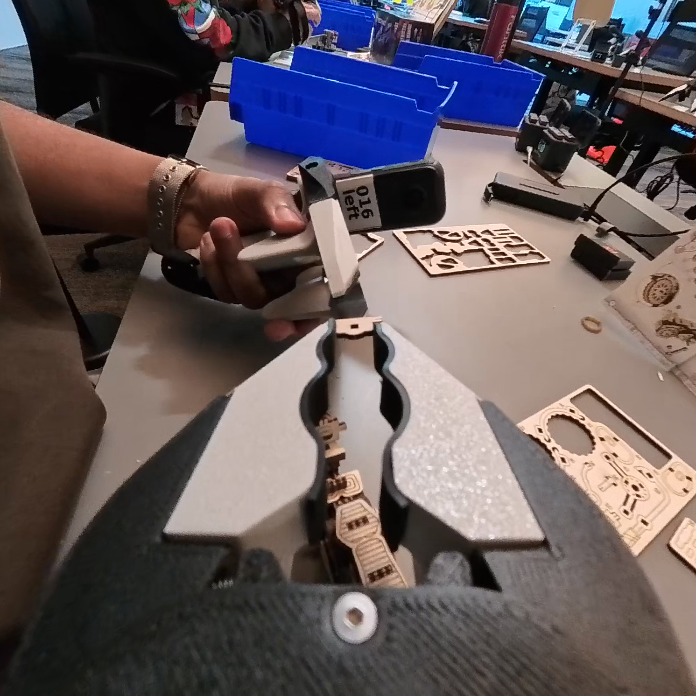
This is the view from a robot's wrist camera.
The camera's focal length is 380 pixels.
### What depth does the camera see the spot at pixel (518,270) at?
16.1 inches

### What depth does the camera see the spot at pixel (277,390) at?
3.8 inches

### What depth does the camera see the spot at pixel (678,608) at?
7.1 inches

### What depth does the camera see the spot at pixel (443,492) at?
2.7 inches

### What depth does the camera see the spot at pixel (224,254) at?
9.1 inches

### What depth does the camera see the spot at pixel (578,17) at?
87.7 inches

